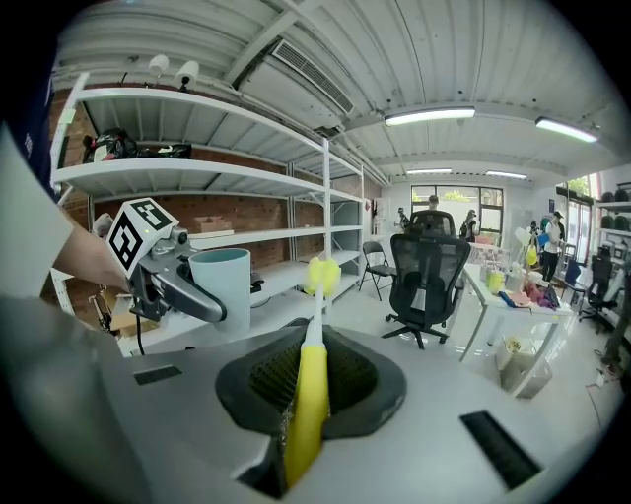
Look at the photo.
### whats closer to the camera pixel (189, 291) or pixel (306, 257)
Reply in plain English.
Pixel (189, 291) and pixel (306, 257) differ in depth, and the closer of them is pixel (189, 291).

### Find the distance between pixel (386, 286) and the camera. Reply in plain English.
Relative to the camera, pixel (386, 286) sits at a depth of 91.9 inches.

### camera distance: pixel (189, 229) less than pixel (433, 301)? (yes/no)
no

